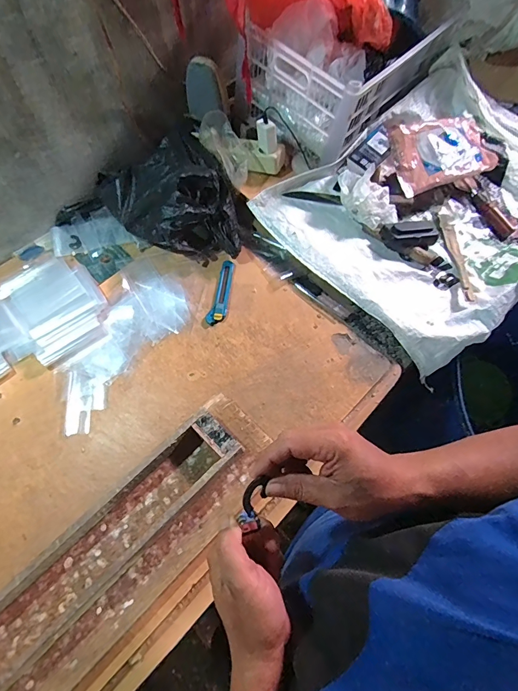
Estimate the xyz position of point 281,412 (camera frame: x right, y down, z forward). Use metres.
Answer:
(0.036, 0.109, 0.608)

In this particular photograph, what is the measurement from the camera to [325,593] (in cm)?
32.1

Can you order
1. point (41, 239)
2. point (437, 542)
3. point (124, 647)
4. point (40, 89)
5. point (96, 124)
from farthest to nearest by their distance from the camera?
1. point (41, 239)
2. point (96, 124)
3. point (40, 89)
4. point (124, 647)
5. point (437, 542)

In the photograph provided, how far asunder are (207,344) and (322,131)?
0.471m

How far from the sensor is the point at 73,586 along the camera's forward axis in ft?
1.619

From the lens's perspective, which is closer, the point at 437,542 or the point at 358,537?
the point at 437,542

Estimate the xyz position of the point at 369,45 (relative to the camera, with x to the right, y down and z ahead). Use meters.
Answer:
(0.206, -0.561, 0.695)

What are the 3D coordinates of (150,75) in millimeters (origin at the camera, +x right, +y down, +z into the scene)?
(-203, -505, 697)

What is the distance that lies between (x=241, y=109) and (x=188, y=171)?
24.9 cm

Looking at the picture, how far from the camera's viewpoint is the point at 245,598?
296 millimetres

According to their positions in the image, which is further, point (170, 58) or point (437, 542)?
point (170, 58)

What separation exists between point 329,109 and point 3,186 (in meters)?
0.598

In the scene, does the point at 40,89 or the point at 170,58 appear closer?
the point at 40,89

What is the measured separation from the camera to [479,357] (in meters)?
1.256

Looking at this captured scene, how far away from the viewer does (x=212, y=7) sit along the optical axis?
68.3 cm

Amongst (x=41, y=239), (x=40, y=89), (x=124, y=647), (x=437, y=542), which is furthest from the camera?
(x=41, y=239)

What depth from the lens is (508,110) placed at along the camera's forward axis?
0.845 m

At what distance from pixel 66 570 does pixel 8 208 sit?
2.032 ft

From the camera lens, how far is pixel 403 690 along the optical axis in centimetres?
20.9

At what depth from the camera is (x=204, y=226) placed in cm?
73.9

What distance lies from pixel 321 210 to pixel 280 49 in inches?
11.03

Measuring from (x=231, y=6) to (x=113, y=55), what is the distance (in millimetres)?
210

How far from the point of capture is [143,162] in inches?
31.23
